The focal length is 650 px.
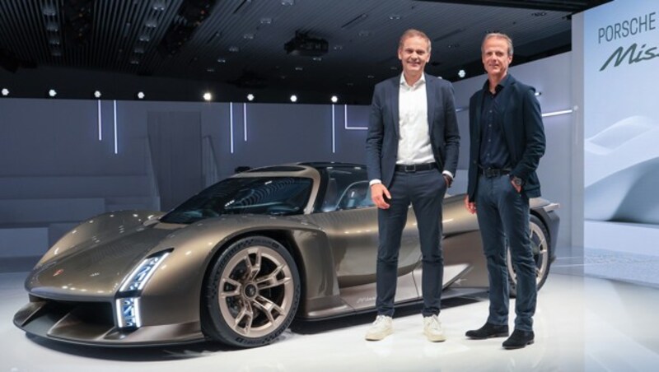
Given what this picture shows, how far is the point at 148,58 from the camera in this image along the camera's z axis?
41.4 ft

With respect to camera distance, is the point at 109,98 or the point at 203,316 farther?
the point at 109,98

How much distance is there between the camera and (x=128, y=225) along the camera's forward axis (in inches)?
158

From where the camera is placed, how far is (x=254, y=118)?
13.9 m

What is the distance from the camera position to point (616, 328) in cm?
352

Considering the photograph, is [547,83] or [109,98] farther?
[109,98]

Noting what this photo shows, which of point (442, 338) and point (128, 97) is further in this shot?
point (128, 97)

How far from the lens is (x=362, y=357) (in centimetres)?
299

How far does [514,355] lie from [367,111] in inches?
481

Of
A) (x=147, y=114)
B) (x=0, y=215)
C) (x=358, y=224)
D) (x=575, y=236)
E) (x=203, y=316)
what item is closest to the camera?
(x=203, y=316)

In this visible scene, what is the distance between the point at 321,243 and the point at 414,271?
690 mm

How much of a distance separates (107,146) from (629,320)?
35.7 ft

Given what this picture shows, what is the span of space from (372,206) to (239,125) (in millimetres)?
10339

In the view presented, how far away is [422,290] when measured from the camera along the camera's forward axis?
3340 millimetres

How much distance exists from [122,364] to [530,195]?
2.05 metres

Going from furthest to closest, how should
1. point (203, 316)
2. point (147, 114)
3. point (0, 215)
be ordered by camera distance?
point (147, 114) > point (0, 215) > point (203, 316)

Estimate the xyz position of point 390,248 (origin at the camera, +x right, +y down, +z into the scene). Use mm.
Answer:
(311, 319, 3268)

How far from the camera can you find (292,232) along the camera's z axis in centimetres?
327

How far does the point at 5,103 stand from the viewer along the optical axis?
11914 millimetres

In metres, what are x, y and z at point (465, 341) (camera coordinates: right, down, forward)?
(0.69, 0.79, 3.26)

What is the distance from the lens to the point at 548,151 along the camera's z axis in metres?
9.27

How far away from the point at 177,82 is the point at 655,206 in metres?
10.9

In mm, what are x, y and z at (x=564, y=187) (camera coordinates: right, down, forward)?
(3261, 17, 8953)
